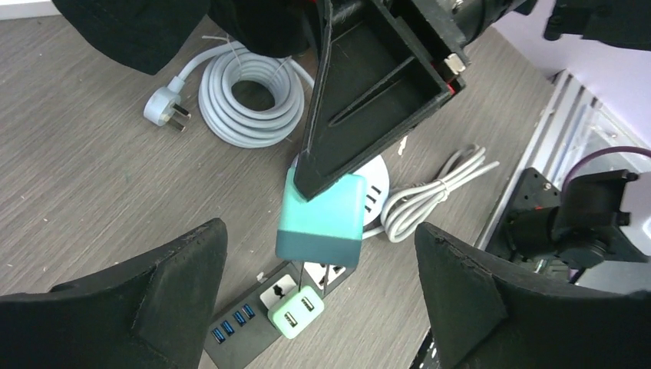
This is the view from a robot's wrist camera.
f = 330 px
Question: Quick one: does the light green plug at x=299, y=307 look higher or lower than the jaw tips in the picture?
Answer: lower

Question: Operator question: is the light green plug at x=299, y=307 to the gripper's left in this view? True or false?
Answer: true

